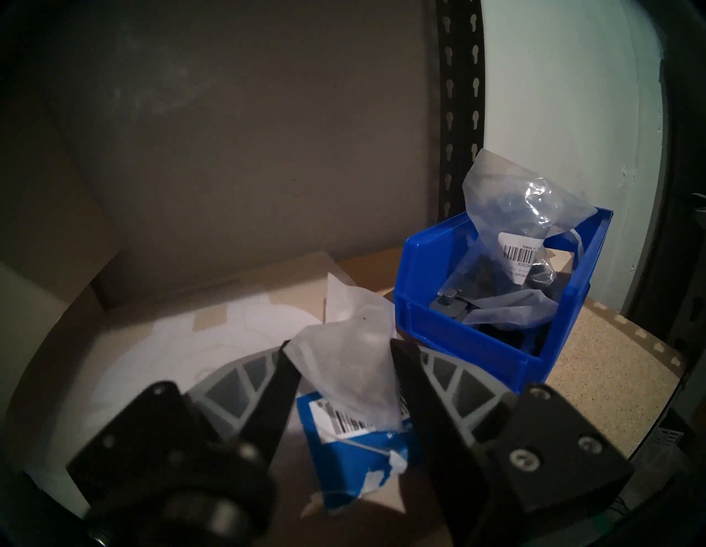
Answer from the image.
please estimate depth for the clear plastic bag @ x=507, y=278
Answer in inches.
6.8 in
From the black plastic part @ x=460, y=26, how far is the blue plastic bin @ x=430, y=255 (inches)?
11.3 in
